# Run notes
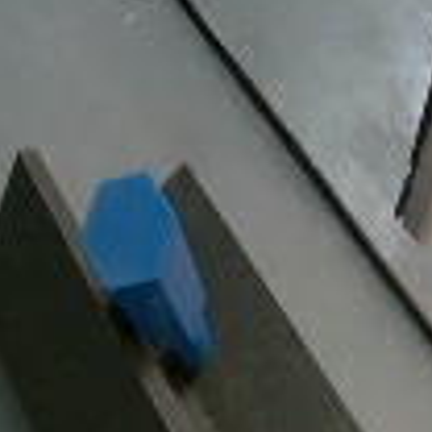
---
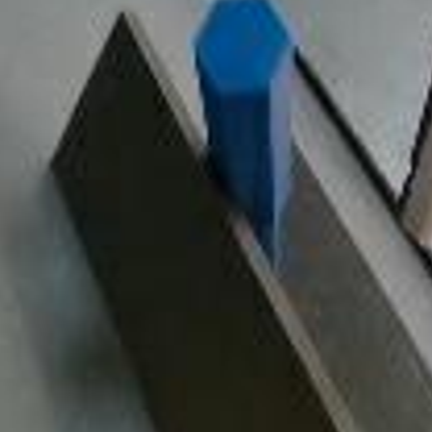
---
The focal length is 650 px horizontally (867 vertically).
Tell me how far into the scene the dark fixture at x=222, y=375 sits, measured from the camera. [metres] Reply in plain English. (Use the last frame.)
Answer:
The depth is 0.165 meters.
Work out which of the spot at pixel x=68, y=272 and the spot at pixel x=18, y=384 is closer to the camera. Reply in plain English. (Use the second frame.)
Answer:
That's the spot at pixel x=18, y=384.
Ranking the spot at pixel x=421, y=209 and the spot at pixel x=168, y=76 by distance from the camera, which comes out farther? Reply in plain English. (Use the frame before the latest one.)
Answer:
The farther one is the spot at pixel x=168, y=76.
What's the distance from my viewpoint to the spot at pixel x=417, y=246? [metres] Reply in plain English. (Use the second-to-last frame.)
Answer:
Looks like 0.377 meters.
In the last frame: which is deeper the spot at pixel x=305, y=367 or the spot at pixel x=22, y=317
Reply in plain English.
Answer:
The spot at pixel x=22, y=317, I'd say.
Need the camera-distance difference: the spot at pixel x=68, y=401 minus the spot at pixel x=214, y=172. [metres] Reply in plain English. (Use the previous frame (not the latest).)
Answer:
Something like -0.159 meters.
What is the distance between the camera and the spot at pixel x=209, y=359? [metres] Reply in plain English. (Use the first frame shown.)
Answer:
0.241 meters or so.
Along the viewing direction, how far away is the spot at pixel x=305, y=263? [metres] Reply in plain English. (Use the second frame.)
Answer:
Looks like 0.234 meters.
